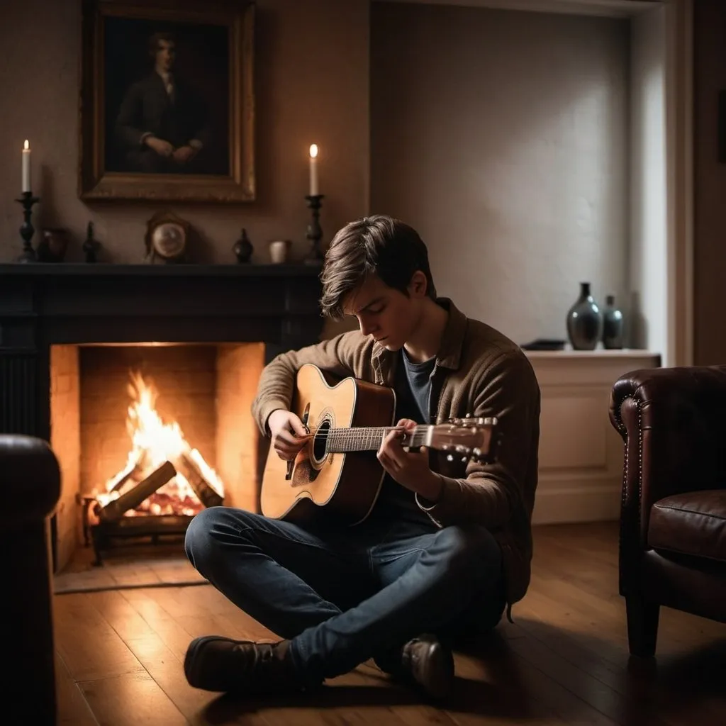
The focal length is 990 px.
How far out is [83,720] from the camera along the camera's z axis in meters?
1.95

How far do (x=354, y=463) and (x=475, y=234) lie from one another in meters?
2.08

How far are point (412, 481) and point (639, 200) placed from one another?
2.66m

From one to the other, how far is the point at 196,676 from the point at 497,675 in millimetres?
654

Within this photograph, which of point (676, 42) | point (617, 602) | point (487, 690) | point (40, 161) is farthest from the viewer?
point (676, 42)

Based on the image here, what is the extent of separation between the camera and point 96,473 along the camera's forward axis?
150 inches

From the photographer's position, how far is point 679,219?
401 centimetres

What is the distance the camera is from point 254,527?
2.23 m

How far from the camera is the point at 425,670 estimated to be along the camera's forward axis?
199 centimetres

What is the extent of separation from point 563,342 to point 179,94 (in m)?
1.77

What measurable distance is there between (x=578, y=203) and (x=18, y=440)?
3140 millimetres

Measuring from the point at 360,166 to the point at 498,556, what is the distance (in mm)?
1916

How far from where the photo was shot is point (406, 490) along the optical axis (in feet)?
7.54

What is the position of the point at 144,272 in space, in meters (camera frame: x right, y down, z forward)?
(-0.72, -0.30, 3.27)

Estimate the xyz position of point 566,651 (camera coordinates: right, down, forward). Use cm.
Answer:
(48, 69, 236)

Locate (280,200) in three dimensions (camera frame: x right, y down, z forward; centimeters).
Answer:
(-29, -58, 353)

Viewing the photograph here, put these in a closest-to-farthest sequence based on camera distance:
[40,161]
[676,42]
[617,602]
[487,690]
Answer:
[487,690]
[617,602]
[40,161]
[676,42]

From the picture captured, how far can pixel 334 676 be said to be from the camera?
2.02m

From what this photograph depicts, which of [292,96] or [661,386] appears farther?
[292,96]

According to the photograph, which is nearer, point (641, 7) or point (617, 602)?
point (617, 602)

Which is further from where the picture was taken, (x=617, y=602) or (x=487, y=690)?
(x=617, y=602)

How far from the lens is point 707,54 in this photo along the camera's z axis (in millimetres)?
4027

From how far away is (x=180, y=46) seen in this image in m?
3.41
